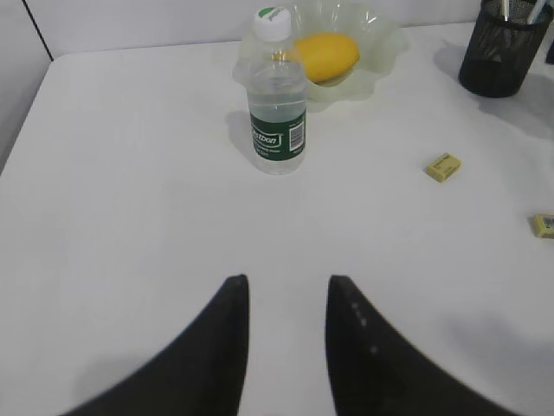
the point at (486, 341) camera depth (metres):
0.343
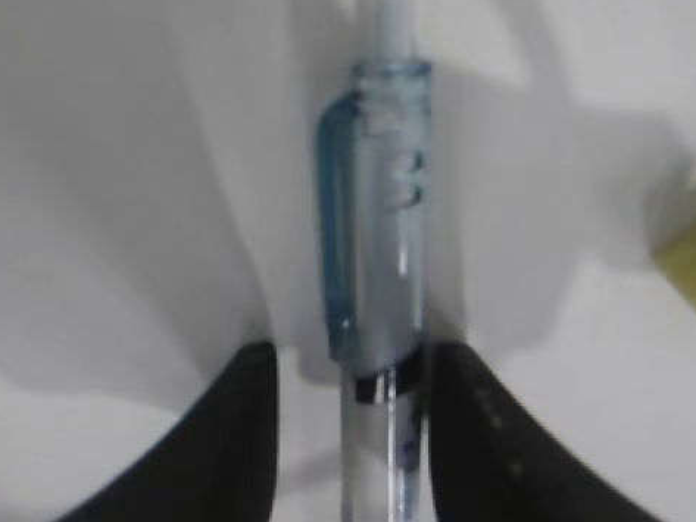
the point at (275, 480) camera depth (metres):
0.117
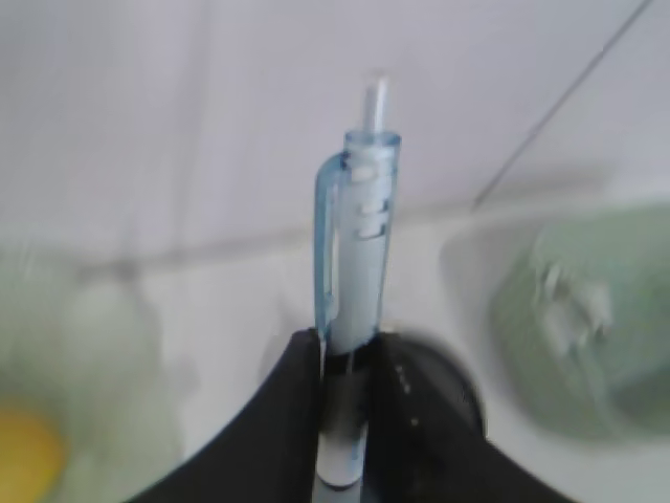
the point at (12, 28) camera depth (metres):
0.200
